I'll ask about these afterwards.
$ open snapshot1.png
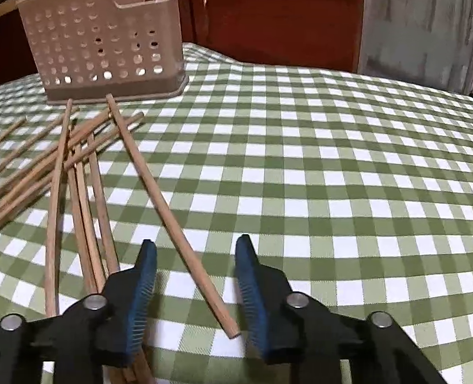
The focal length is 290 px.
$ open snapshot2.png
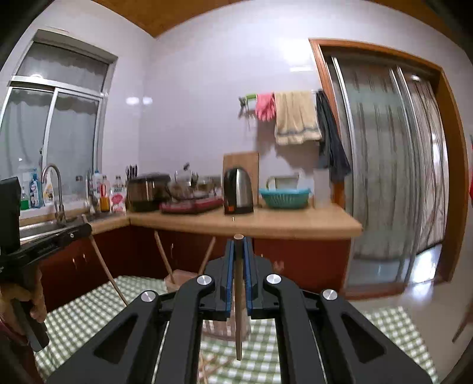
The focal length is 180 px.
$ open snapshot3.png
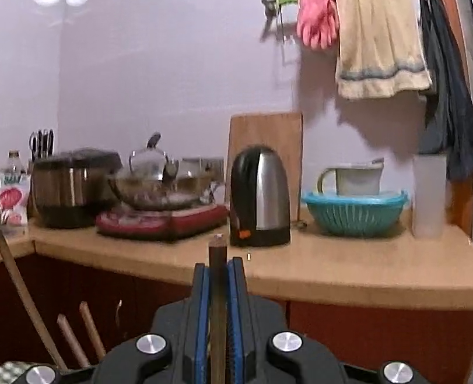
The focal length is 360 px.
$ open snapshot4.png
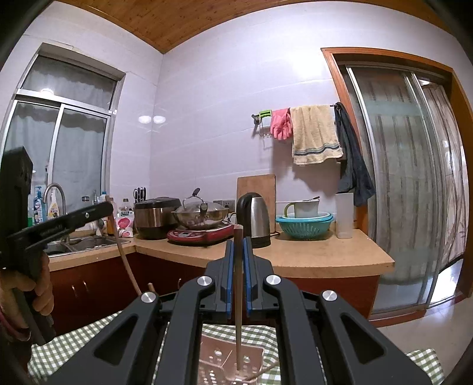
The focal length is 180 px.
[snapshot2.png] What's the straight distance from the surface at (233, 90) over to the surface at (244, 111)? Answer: about 21.6 cm
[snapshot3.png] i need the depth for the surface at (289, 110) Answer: about 117.1 cm
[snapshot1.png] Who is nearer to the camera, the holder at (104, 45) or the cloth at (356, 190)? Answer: the cloth
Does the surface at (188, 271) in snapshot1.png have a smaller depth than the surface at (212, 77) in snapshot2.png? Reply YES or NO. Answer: YES
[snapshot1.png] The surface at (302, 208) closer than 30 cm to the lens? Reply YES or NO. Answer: YES
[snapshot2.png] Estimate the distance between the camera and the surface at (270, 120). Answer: about 105.4 cm
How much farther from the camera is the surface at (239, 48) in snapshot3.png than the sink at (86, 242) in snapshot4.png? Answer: 45.5 cm
